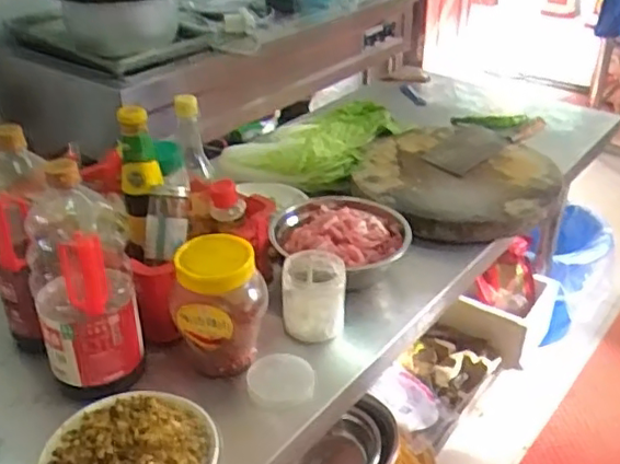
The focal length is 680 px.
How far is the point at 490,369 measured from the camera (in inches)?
66.99

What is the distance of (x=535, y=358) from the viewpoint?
6.957 feet

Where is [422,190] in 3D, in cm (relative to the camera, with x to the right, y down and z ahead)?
(20.9, -7.6, 126.2)

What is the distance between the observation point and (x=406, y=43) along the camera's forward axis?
273.7 centimetres

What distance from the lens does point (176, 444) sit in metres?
0.717

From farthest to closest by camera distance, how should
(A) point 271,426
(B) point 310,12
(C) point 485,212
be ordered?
(B) point 310,12 → (C) point 485,212 → (A) point 271,426

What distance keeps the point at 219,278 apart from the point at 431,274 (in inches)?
15.85

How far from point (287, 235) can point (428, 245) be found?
253mm

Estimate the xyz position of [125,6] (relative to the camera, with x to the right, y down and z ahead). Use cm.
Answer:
(-47.2, -57.9, 174.8)

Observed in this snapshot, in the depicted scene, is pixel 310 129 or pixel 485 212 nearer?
pixel 485 212

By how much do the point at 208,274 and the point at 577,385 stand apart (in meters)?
1.580

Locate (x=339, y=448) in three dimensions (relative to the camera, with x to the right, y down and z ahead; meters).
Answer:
(0.064, 0.474, 1.484)

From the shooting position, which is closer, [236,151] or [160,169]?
[160,169]

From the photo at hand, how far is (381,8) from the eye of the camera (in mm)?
2409

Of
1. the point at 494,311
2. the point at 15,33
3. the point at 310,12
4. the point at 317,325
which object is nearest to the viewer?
the point at 317,325

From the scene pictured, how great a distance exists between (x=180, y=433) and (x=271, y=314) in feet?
1.025

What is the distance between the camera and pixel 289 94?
2.454 m

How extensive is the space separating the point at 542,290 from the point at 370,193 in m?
0.791

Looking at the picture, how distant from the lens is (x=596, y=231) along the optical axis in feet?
6.927

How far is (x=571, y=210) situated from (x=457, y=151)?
93.3cm

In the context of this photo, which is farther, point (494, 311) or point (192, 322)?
point (494, 311)

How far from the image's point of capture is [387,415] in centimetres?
139.1

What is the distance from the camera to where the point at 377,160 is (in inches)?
53.52
